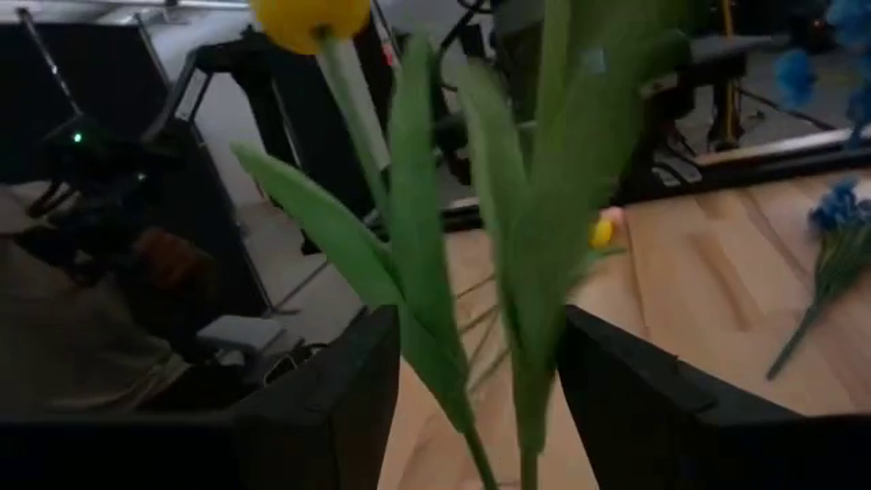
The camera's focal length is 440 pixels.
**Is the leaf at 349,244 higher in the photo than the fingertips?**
Yes

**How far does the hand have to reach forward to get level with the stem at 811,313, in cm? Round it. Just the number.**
22

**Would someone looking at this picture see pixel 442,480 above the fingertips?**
No

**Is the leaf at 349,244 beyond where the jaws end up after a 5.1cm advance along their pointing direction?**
No

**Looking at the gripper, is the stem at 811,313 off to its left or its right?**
right

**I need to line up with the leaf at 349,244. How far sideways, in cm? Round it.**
left 4

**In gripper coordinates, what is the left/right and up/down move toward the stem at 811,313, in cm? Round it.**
right 29 and down 12

